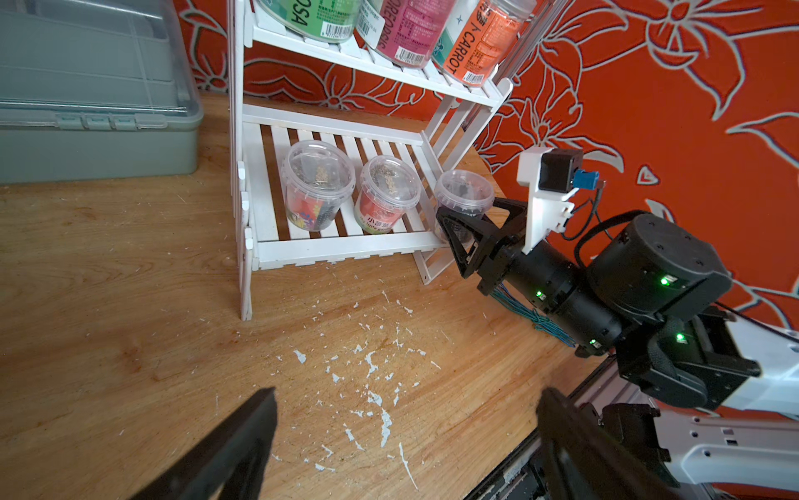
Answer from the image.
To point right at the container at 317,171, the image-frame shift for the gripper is up.
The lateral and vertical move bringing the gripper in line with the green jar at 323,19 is 0.06 meters left and 0.13 meters up.
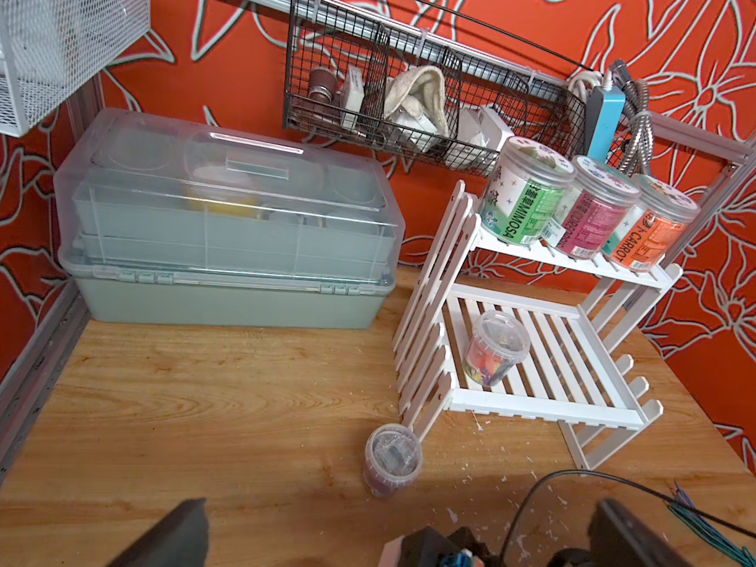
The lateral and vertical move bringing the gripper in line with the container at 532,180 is 0.14 meters right and 0.01 meters up.
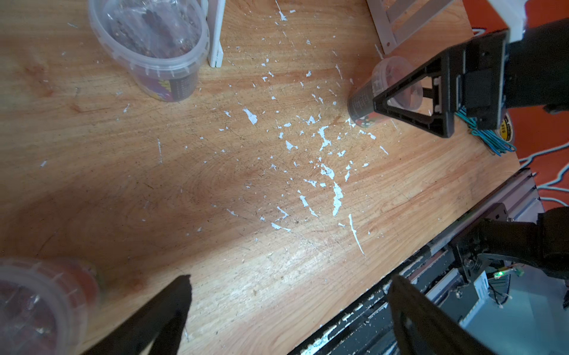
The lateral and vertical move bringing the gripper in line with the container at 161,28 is 0.09 meters left and 0.11 meters up.
